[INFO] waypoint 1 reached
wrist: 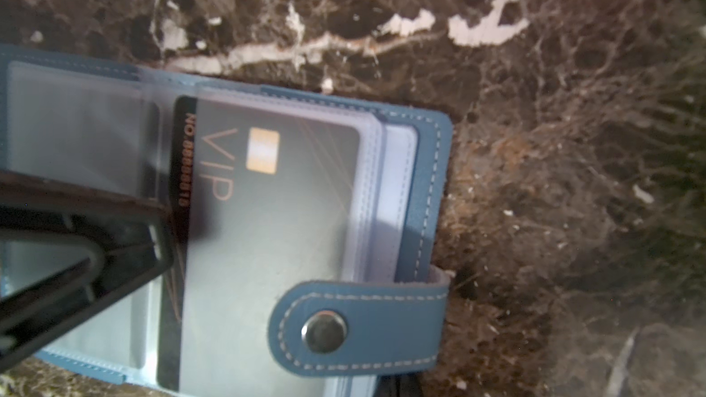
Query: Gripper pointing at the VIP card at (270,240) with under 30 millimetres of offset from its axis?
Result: Nope.
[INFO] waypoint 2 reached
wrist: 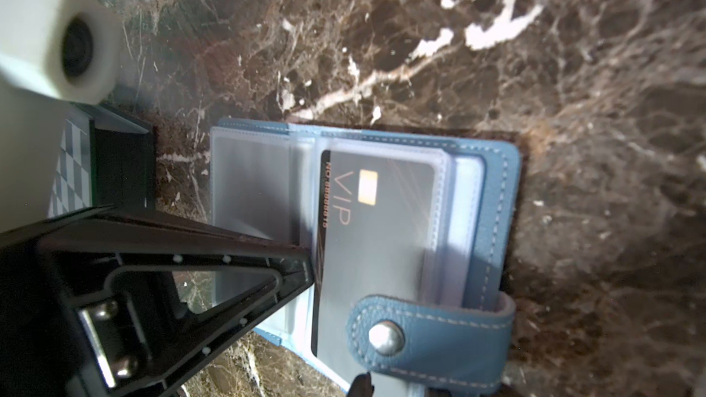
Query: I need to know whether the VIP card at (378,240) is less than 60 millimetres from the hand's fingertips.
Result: Yep.
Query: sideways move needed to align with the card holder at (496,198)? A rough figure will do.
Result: My estimate is 30 millimetres right.
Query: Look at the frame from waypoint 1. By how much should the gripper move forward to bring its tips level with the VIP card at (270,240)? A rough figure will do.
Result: The VIP card at (270,240) is 14 millimetres ahead.
